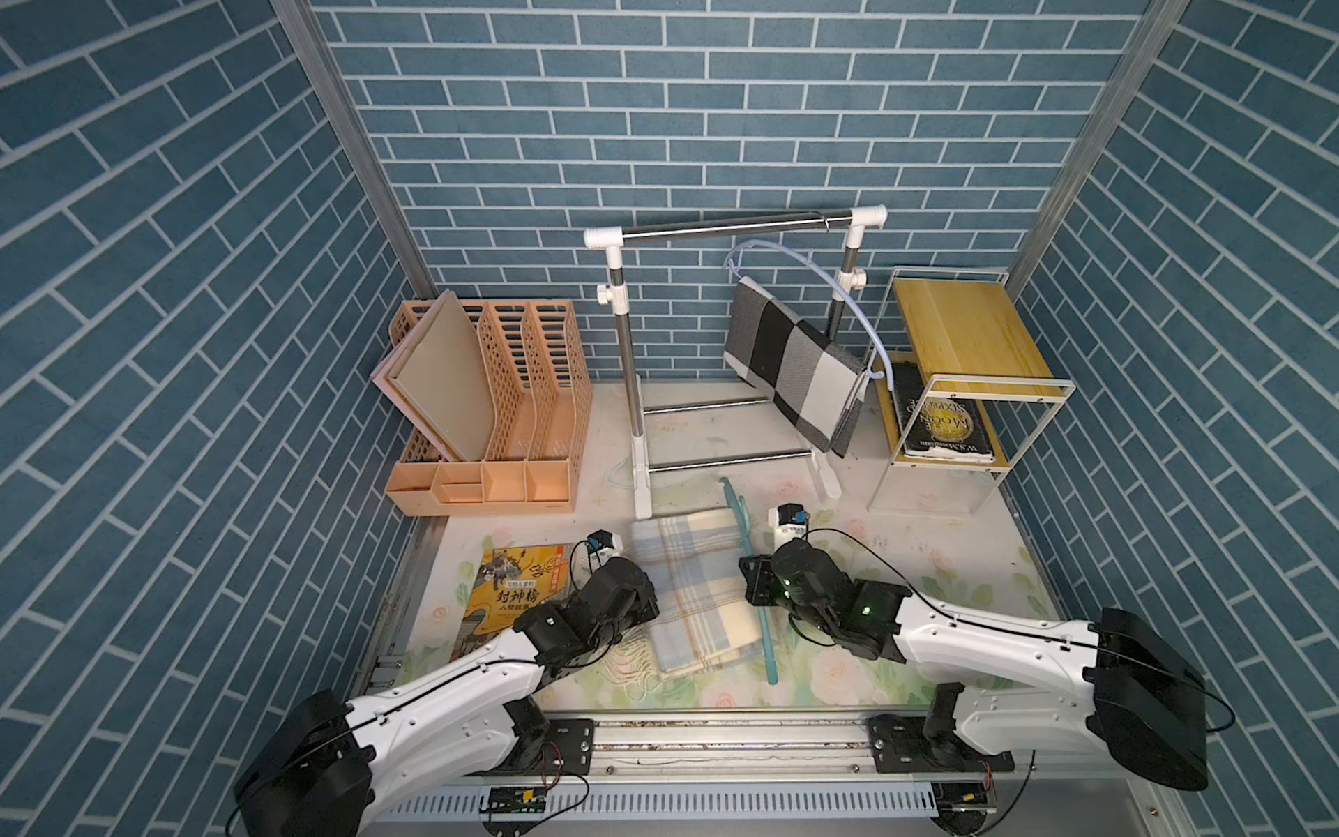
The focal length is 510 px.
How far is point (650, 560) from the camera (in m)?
0.869
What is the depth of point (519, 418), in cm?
115.8
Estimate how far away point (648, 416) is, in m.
1.152
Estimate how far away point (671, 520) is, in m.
0.923
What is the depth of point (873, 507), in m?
0.990
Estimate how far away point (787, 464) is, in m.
1.068
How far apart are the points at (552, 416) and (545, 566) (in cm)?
36.4
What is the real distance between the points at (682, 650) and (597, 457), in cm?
44.9
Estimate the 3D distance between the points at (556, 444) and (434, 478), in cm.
25.2
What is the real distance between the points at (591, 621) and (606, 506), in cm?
39.3
